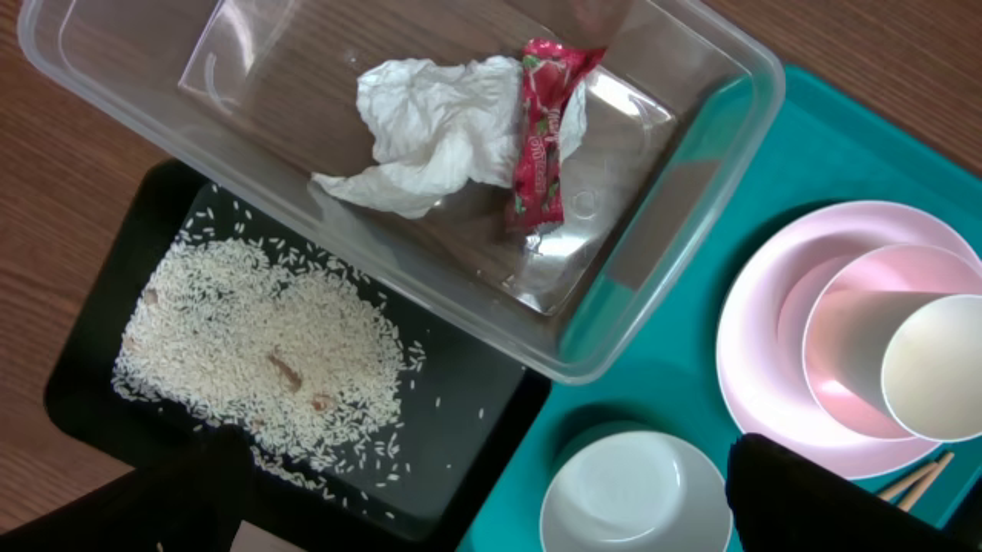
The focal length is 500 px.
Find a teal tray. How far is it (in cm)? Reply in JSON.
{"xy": [837, 155], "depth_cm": 32.8}
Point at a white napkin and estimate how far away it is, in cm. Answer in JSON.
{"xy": [441, 112], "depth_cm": 28.6}
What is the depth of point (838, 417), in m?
0.295
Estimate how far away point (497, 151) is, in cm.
27.8
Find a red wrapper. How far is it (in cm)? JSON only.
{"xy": [557, 66], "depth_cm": 29.4}
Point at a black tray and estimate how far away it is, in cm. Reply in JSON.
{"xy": [471, 376], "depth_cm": 34.3}
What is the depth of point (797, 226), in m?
0.318
